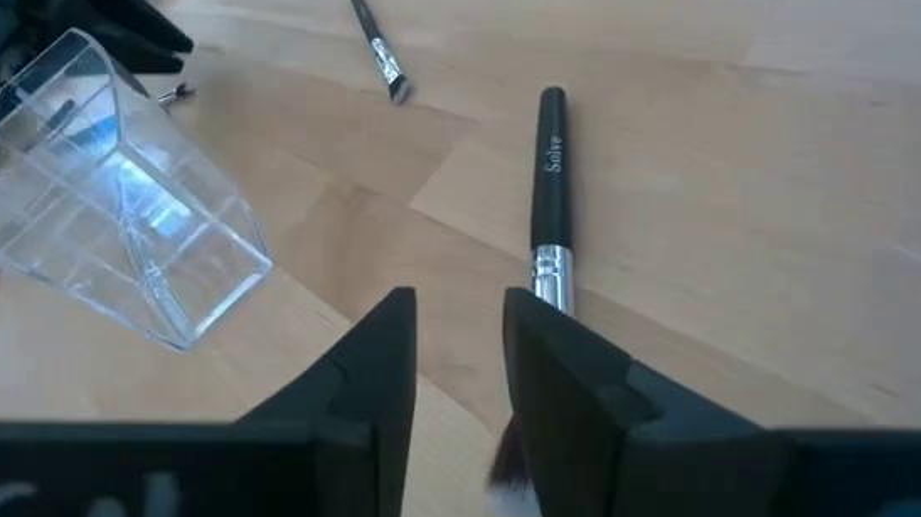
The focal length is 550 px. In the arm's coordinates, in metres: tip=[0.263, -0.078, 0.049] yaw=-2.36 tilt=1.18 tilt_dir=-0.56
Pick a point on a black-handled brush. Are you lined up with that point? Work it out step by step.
Black-handled brush: at (549, 187)
Going straight down, the gripper lands at: (555, 425)
Offset right in the picture: about 0.017 m
Offset up in the picture: about 0.069 m
Picture right, in the arm's axes = (cos(yaw), sin(yaw)) = (cos(-2.36), sin(-2.36)) = (-0.710, -0.704)
Picture up, in the arm's axes = (-sin(yaw), cos(yaw)) = (0.704, -0.710)
Move = offset right * picture right + offset up * picture up = 0.017 * (-0.710, -0.704) + 0.069 * (0.704, -0.710) = (0.037, -0.061) m
Goal = tip + move = (0.263, -0.078) + (0.037, -0.061) = (0.300, -0.139) m
Length of the move = sqrt(0.037^2 + (-0.061)^2) = 0.071 m
Lined up (within 0.02 m)? 0.071 >= 0.02, so no
